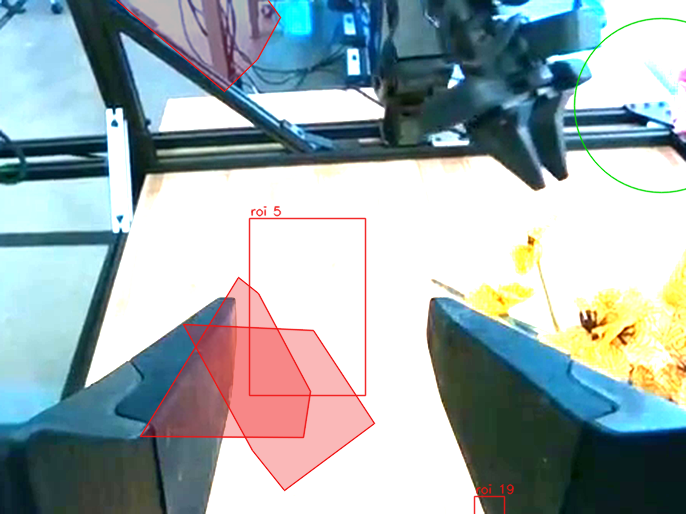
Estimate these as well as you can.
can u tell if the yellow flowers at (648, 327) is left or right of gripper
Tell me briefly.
From what I can see, right.
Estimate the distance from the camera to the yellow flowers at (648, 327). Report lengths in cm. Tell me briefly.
17.6 cm.
